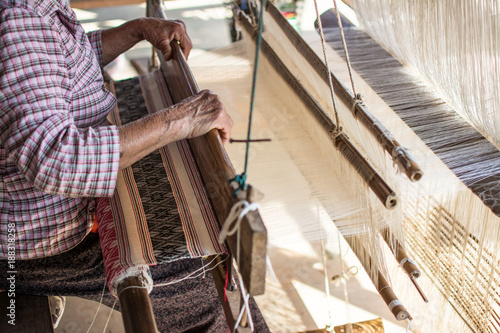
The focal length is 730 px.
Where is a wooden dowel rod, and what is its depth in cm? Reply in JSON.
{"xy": [328, 126], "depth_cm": 213.3}
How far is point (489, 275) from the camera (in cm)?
197.6
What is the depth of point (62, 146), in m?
1.732
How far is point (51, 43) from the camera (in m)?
1.814
